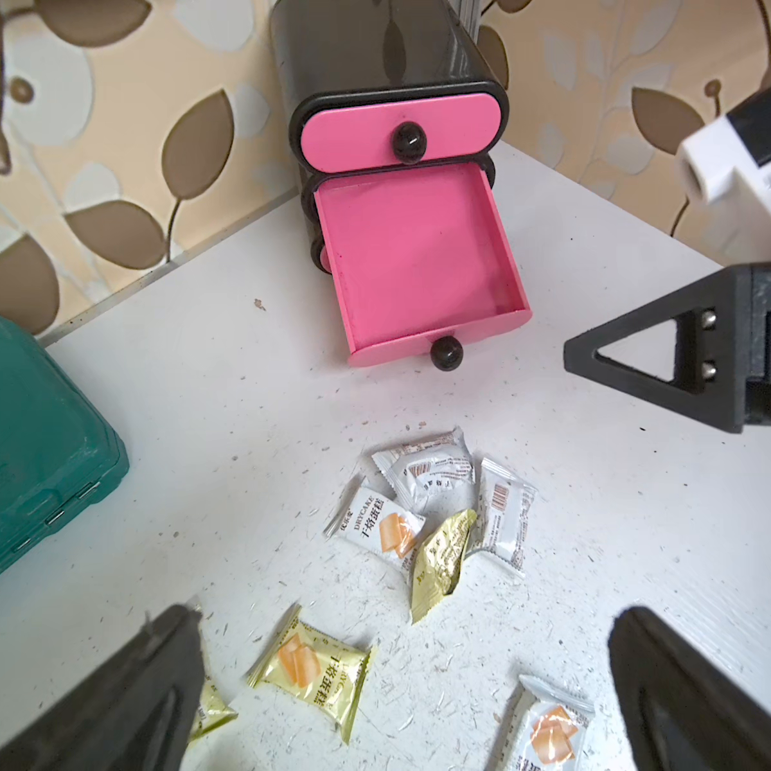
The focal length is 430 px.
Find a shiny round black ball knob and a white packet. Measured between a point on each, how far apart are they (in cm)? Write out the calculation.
Shiny round black ball knob: pixel (409, 140), depth ≈ 37.0 cm
White packet: pixel (550, 718), depth ≈ 29.1 cm
Gap across the image ≈ 41.9 cm
Depth gap = 37.0 − 29.1 = 7.9 cm
Straight-line distance = √(gap across the image² + depth gap²) = √(41.9² + 7.9²) = 42.6 cm
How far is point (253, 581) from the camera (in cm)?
33.5
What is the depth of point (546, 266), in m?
0.521
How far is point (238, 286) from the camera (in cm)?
48.2
